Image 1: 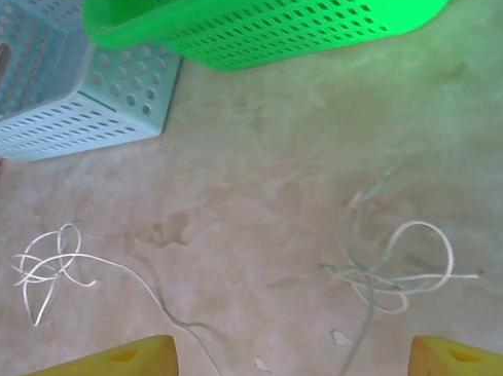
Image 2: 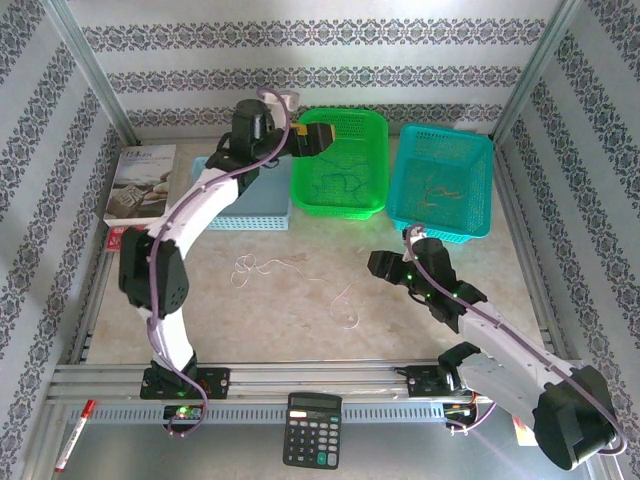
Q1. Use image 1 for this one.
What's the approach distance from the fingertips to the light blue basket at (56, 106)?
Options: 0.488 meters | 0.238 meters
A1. 0.238 meters

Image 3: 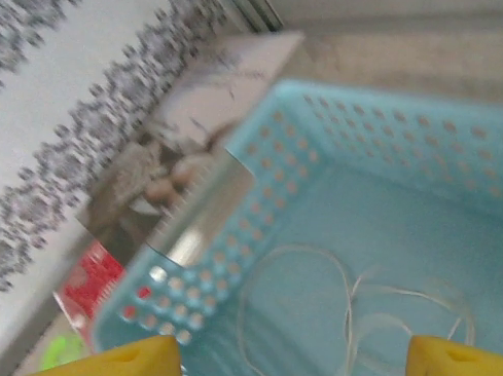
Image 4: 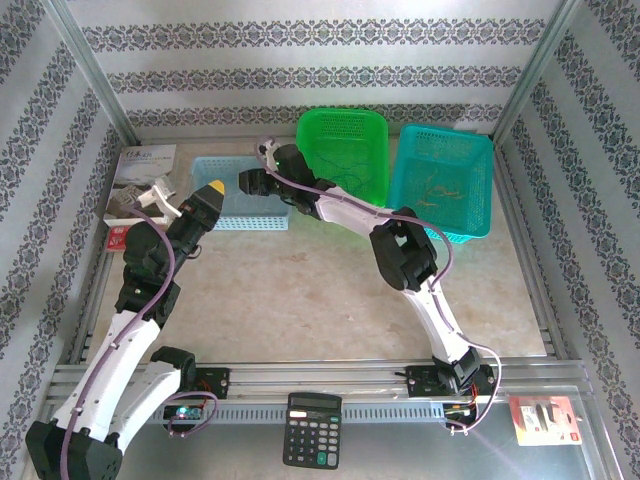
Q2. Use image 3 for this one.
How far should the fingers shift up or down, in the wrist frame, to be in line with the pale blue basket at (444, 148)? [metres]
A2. up 0.005 meters

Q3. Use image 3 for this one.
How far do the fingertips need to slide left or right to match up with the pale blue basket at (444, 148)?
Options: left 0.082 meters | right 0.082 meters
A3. right 0.082 meters

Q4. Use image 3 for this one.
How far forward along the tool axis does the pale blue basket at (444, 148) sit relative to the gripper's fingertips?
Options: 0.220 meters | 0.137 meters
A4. 0.137 meters

